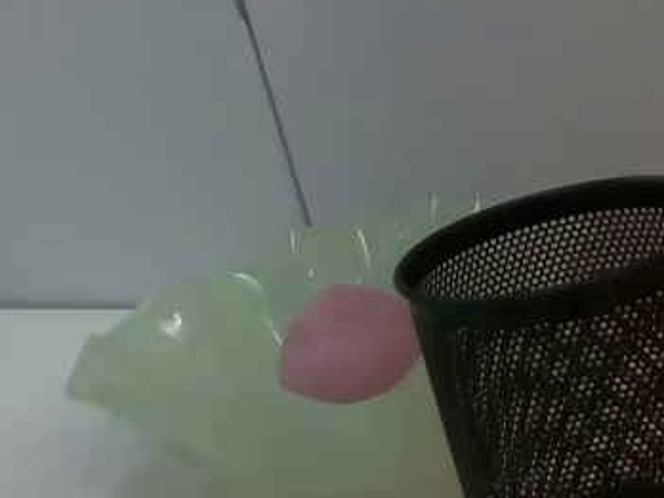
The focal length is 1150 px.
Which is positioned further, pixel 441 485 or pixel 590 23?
pixel 590 23

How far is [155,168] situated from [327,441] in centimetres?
32.3

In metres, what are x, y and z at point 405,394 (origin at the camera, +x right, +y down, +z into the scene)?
(0.025, 0.049, 0.391)

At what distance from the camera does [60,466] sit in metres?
0.53

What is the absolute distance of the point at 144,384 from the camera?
19.21 inches

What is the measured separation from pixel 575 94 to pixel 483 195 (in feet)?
0.23

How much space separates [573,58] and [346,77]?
0.398ft

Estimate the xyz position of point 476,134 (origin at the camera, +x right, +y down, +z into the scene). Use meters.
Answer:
(0.064, -0.051, 0.524)

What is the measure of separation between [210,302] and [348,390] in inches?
4.76

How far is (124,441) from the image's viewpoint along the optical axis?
1.763ft

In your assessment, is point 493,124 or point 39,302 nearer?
point 493,124

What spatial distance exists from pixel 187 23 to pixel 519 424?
39.6 cm

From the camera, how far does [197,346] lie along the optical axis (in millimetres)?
534

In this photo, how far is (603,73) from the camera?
47.3cm

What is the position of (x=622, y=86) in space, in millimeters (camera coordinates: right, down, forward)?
(115, -64, 470)

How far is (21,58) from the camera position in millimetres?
731

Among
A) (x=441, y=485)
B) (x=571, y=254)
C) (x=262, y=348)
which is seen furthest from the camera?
(x=262, y=348)

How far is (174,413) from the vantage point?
1.574ft

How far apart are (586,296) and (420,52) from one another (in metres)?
0.28

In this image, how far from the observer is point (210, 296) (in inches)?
21.82

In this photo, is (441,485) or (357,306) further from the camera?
(357,306)

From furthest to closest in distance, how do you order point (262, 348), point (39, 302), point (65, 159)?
point (39, 302), point (65, 159), point (262, 348)

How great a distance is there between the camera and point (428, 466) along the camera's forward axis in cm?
41.1
